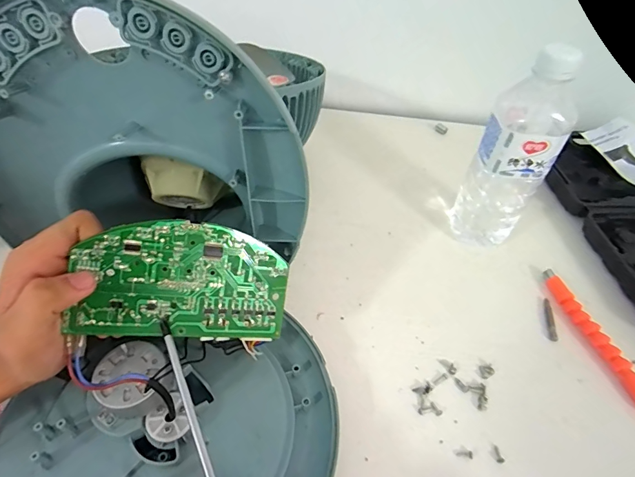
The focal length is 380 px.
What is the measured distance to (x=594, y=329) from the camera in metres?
0.363

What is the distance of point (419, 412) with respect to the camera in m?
0.319

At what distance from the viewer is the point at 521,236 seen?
454mm

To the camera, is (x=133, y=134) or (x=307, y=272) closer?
(x=133, y=134)

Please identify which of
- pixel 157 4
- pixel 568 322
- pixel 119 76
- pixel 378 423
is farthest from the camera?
pixel 568 322

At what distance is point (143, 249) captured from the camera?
10.07 inches

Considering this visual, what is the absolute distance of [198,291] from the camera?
0.892ft

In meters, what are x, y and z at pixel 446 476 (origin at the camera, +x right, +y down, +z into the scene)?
(0.098, 0.180, 0.290)

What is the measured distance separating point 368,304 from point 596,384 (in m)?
0.213

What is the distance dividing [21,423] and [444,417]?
323 mm

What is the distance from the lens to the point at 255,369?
0.313 meters

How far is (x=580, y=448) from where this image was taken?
0.306 m

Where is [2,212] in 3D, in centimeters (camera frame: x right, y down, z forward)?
(-24.7, -2.1, 29.9)

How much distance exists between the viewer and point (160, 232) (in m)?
0.258

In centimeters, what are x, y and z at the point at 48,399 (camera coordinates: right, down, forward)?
(-20.2, 12.1, 28.7)

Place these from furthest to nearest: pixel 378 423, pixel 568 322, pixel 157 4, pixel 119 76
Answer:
pixel 568 322
pixel 378 423
pixel 119 76
pixel 157 4

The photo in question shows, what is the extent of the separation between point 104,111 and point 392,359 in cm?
30.7

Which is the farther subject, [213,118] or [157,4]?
[213,118]

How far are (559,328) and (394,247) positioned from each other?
0.180 metres

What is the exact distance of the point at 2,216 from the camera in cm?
30.0

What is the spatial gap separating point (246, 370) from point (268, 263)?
0.095m

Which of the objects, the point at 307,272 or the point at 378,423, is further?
the point at 307,272

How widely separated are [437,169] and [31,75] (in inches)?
18.06
